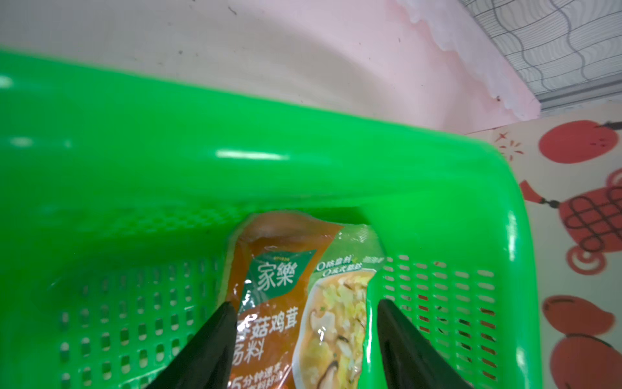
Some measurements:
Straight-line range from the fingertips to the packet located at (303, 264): 1.2 in.
